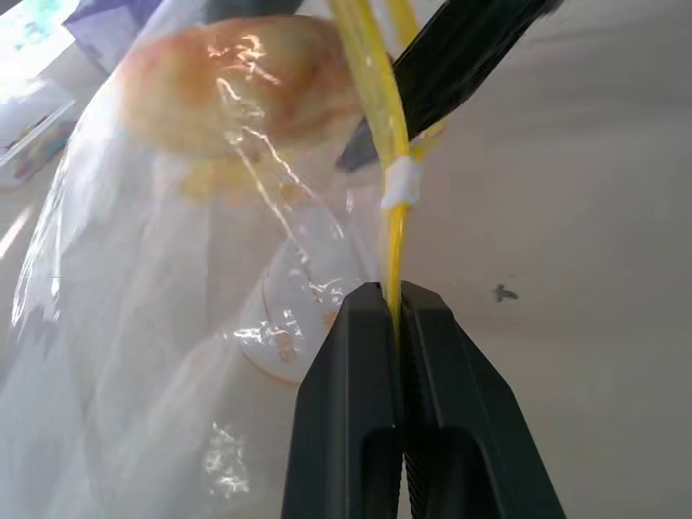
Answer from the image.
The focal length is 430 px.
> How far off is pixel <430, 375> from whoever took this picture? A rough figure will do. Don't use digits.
Six centimetres
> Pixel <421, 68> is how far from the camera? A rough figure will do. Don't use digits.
Ten centimetres
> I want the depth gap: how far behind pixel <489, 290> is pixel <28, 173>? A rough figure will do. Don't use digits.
Twenty-five centimetres
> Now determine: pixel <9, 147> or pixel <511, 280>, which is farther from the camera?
Pixel <9, 147>
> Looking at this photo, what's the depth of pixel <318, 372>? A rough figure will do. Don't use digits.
Seven centimetres
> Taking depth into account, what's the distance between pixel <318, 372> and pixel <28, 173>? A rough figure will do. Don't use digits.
Forty-six centimetres
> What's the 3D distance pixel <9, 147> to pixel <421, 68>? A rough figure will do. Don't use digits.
Forty-eight centimetres
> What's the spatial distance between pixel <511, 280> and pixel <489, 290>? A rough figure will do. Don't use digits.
One centimetre
